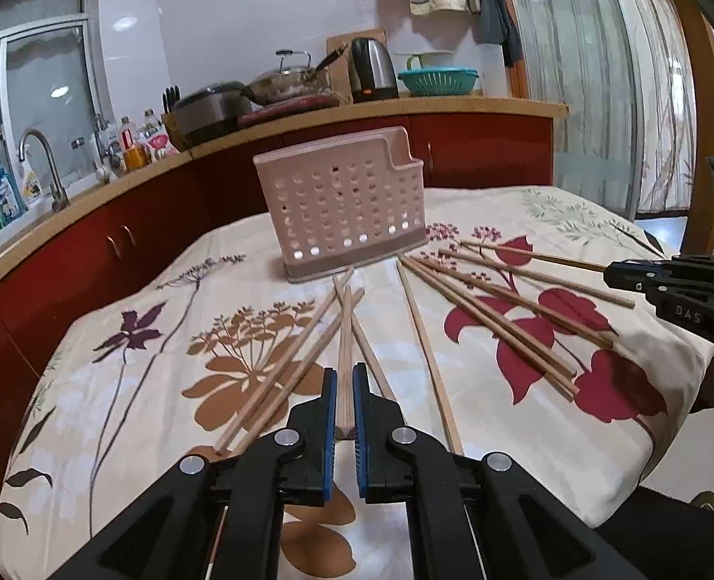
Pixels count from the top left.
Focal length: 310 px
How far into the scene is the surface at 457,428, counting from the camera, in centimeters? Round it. 17cm
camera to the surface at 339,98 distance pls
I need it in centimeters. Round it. 103cm
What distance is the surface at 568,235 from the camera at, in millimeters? 360mm
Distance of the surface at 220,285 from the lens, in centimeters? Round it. 37cm
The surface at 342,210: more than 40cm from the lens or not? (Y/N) N
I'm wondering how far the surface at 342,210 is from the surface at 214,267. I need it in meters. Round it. 0.23m
